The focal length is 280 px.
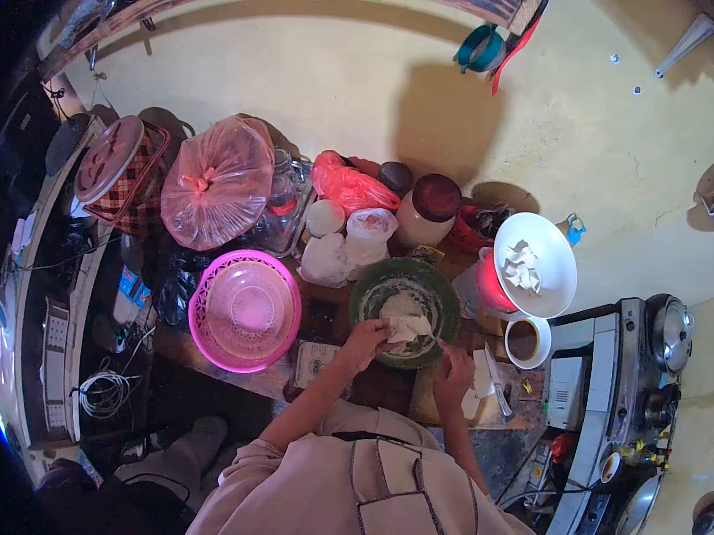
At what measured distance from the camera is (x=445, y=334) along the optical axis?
23.92 inches

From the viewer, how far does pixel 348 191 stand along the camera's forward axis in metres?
0.560

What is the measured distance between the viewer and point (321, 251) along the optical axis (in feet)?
1.853

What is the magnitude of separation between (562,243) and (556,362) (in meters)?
1.406

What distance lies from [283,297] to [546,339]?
676mm

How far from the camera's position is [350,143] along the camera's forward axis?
62.0 centimetres

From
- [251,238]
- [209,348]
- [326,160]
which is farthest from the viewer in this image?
[251,238]

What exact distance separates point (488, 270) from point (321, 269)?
0.328m

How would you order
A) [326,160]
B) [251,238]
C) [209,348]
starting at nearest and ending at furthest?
[209,348], [326,160], [251,238]

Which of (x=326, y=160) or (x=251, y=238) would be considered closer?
(x=326, y=160)

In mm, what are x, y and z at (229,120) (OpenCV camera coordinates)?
(-320, -350, 544)

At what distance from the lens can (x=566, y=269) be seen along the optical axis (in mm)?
406

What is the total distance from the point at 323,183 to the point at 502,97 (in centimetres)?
41.8

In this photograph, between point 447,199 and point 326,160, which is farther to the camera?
point 326,160

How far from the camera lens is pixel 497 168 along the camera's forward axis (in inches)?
21.33

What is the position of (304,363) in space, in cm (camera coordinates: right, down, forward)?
(-11.6, 20.4, 55.9)

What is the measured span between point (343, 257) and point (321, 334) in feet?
0.599

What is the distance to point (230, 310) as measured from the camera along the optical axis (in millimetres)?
614

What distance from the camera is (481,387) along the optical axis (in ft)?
1.893

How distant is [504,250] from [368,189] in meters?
0.297

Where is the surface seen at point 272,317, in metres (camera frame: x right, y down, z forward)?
(-0.199, 0.116, 0.614)

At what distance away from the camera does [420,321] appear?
46.1 centimetres

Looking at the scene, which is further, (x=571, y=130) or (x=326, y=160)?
(x=326, y=160)
